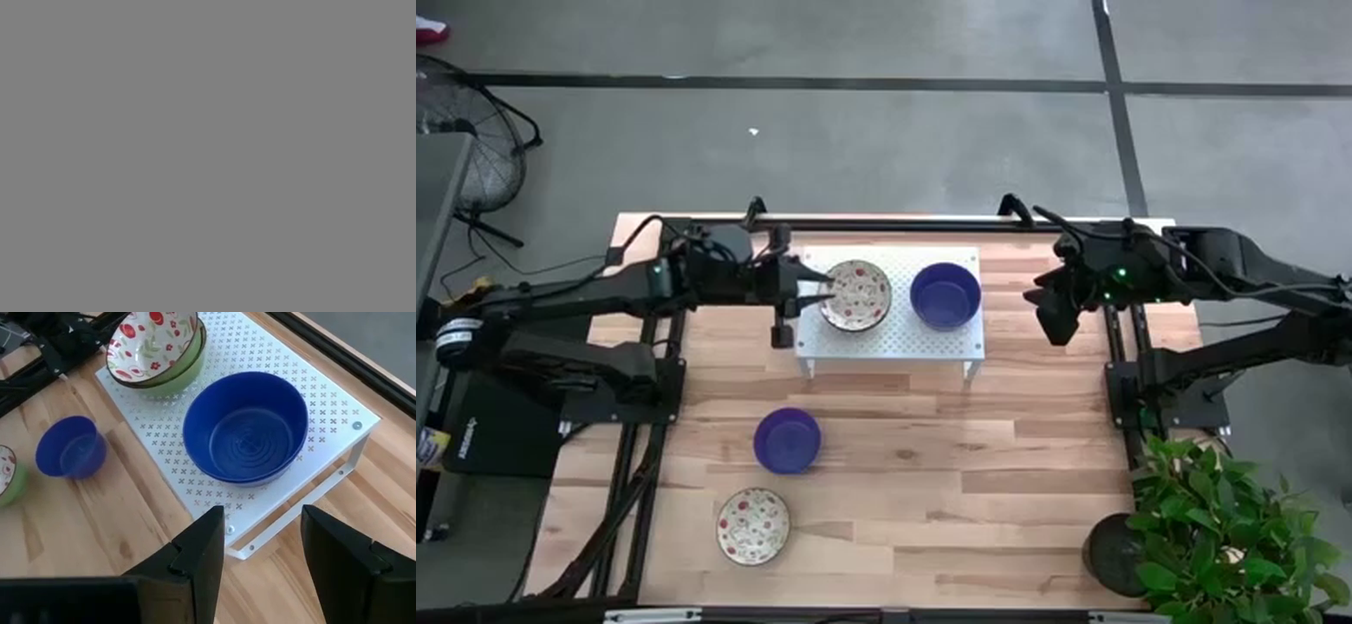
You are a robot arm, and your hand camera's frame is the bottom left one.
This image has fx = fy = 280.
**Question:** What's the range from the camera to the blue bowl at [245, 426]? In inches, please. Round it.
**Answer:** around 12 in

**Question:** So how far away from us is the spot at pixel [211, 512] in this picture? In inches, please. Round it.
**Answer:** around 4 in

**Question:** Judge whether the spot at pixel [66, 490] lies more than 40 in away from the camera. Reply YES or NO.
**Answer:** NO

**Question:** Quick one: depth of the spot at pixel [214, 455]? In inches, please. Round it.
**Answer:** around 12 in

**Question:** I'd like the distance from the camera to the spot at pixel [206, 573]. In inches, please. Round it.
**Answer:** around 3 in

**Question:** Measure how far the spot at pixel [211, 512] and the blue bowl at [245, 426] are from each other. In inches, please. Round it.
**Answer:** around 9 in

